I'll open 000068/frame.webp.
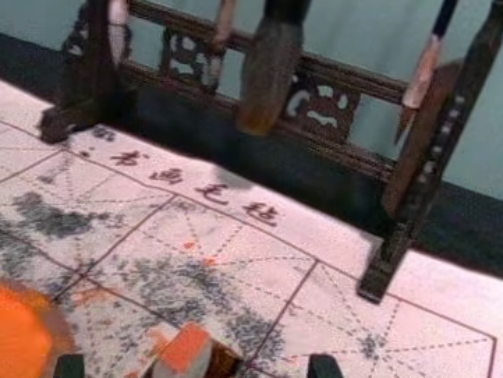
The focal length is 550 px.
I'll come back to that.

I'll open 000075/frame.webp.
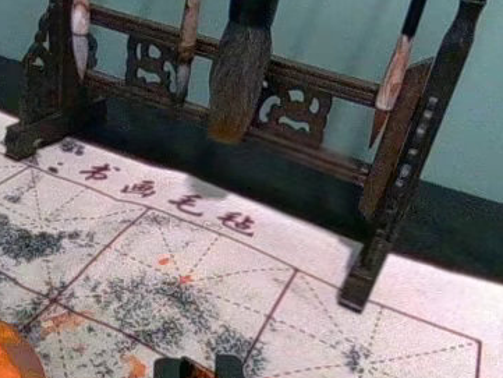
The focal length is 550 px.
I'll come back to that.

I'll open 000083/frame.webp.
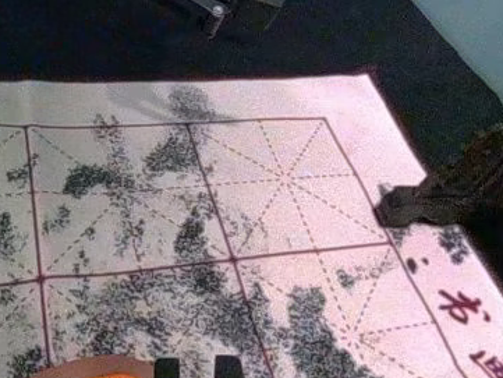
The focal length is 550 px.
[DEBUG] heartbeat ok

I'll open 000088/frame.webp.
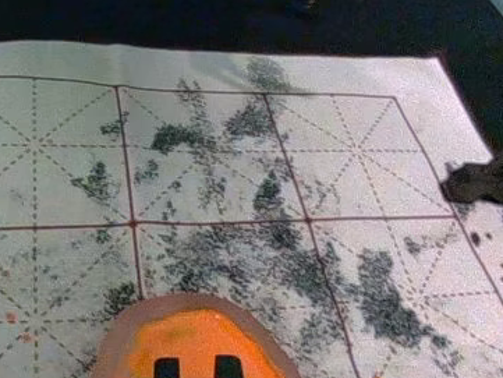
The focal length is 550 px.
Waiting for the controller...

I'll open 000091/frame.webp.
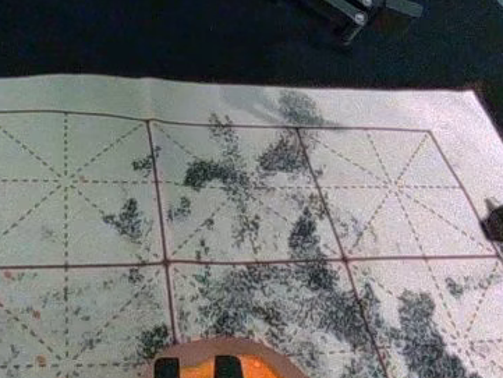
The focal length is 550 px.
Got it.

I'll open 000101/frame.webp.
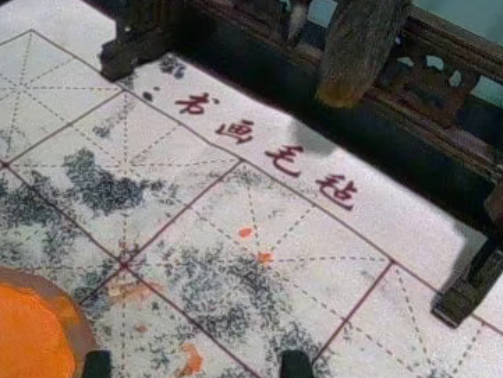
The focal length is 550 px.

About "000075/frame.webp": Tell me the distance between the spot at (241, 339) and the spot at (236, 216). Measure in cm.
10.5

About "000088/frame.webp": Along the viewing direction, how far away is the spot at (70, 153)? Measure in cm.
29.1

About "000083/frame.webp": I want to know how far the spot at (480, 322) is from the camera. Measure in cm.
30.8

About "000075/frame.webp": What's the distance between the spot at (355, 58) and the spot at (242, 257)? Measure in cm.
19.4

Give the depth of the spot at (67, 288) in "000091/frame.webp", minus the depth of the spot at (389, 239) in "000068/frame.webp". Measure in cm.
-6.4

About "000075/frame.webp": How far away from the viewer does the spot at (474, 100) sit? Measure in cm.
42.1

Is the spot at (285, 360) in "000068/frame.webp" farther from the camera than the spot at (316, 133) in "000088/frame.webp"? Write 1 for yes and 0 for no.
0

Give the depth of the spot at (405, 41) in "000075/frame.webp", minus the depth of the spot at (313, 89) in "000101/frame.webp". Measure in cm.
-10.1

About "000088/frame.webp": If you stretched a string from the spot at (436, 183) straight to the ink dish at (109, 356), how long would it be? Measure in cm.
23.3

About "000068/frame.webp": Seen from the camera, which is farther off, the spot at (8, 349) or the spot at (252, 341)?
spot at (252, 341)

